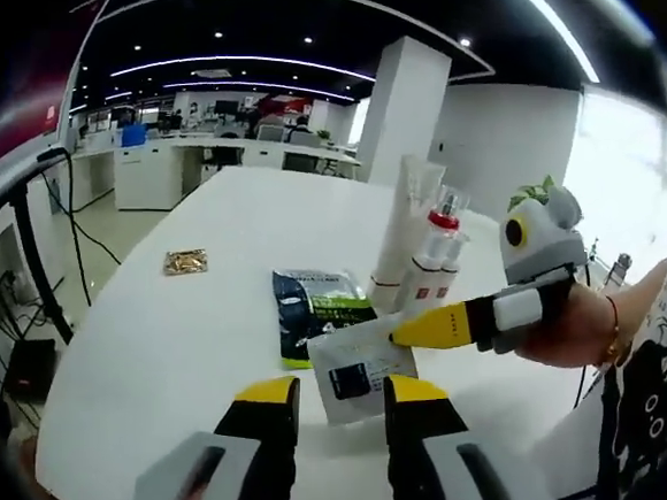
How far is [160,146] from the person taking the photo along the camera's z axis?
1.799 metres

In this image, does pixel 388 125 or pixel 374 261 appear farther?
pixel 388 125

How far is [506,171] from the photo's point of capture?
204.2 centimetres

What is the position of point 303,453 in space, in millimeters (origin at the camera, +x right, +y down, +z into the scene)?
(-22, 142, 124)

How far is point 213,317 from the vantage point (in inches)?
8.78

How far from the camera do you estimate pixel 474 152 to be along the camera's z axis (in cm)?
248.2

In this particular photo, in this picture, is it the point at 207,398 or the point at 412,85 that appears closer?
the point at 207,398

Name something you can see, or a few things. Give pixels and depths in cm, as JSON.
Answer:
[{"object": "glossy dark pouch", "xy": [317, 309], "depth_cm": 26.6}, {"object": "thin white card sachet", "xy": [359, 370], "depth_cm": 13.5}, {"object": "white table", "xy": [176, 331], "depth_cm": 19.3}]

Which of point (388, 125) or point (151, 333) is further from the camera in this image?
point (388, 125)

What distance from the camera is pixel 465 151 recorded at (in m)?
2.631

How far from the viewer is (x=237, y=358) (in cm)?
18.8

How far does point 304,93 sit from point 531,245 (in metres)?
6.025

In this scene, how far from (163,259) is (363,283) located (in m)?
0.298

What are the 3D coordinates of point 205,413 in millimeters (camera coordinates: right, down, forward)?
(-98, 120, 132)

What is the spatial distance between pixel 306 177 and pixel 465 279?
743 mm

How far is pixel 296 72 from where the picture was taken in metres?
4.419

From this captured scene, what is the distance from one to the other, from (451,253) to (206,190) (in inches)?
24.79

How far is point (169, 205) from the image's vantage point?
2100 mm
